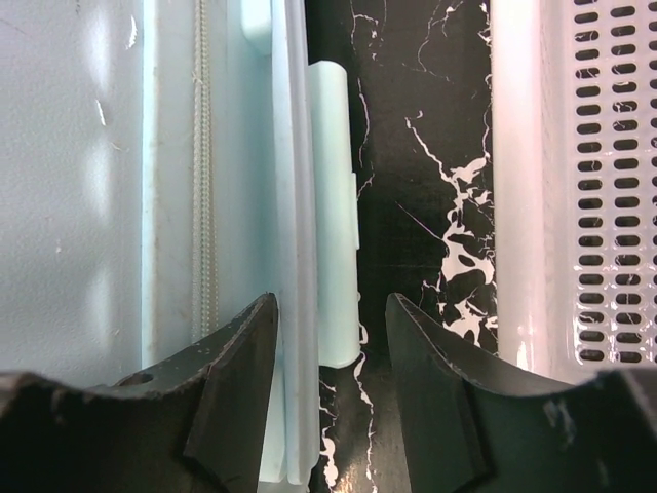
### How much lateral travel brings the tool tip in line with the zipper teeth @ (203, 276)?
0.034 meters left

